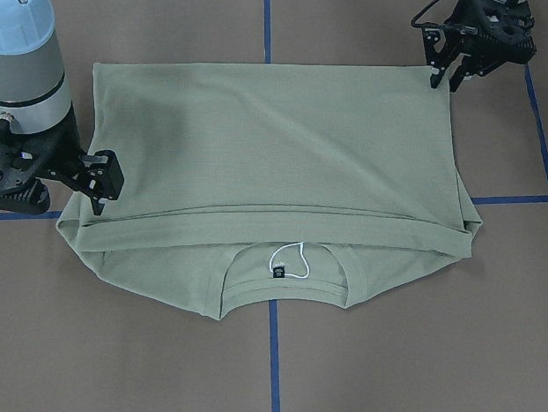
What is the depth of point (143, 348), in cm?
75.3
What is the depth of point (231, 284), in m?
0.782
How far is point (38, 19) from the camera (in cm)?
49.3
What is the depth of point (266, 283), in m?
0.787
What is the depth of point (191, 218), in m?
0.809
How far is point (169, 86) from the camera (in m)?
0.894
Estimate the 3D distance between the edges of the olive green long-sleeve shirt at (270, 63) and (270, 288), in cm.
32.8
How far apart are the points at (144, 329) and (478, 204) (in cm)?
47.3
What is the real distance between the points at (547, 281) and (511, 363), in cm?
11.9
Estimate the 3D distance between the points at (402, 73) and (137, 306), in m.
0.494
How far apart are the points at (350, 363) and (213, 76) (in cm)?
44.2
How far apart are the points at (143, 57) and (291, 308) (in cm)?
43.3
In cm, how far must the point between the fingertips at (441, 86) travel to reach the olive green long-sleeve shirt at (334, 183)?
22.3
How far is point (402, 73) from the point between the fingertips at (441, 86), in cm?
6.2
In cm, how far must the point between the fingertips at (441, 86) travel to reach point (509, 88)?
11.0
